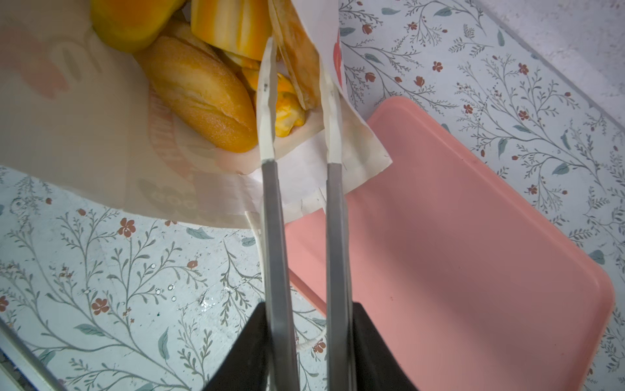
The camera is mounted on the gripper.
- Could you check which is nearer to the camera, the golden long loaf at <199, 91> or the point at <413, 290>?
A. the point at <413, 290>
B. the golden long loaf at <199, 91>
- B. the golden long loaf at <199, 91>
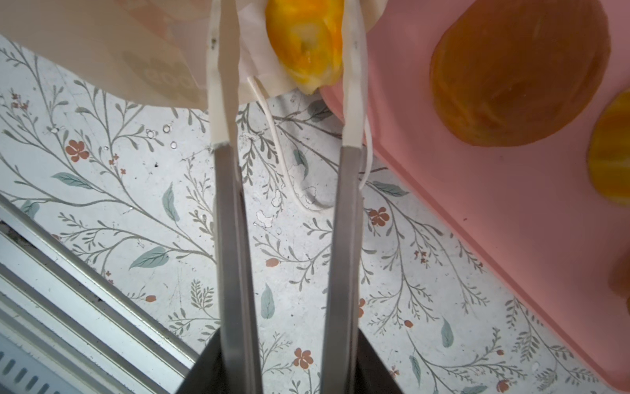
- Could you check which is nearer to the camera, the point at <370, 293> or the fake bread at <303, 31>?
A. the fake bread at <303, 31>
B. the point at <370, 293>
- A. the fake bread at <303, 31>
